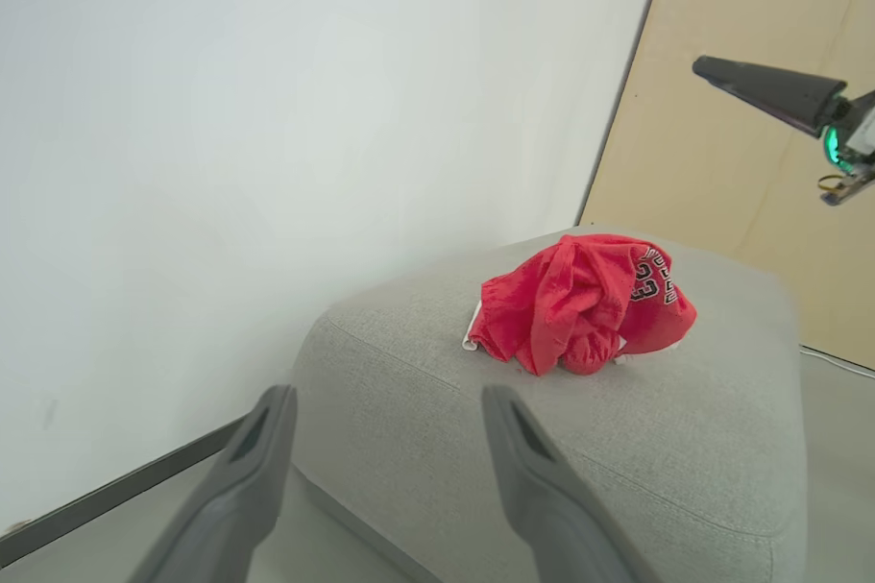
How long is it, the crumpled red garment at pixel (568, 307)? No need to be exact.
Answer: 20 centimeters
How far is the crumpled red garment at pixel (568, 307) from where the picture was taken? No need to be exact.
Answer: 41 centimeters
